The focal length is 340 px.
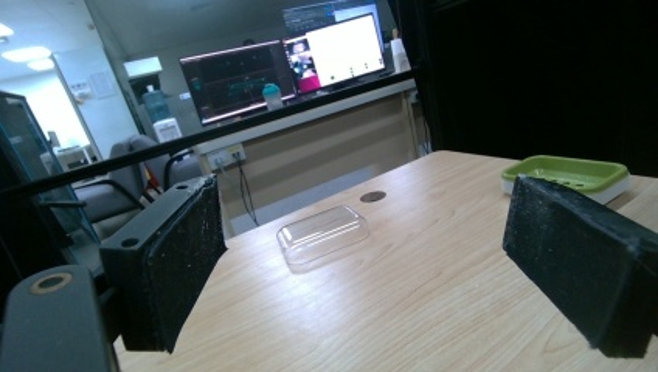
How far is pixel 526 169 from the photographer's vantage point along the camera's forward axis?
0.530 metres

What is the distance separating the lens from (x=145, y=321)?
69 mm

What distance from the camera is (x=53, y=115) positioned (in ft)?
9.982
